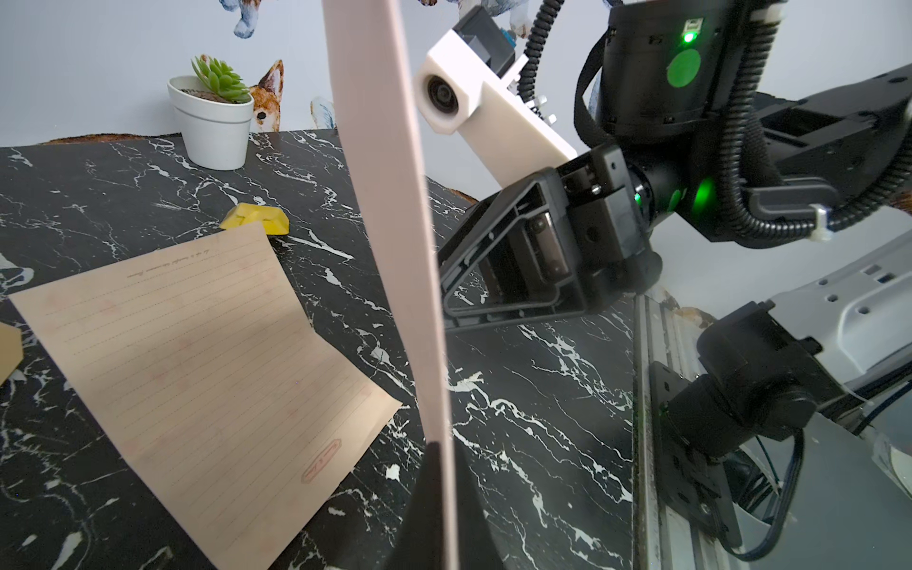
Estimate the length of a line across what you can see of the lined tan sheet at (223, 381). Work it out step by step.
Real size ~ 18.9 cm
Endpoints: (129, 259), (319, 505)
Size in pixels = sqrt((319 - 129)**2 + (505 - 259)**2) = 311 px
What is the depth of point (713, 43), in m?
0.138
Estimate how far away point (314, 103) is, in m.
0.662
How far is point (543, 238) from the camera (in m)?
0.134
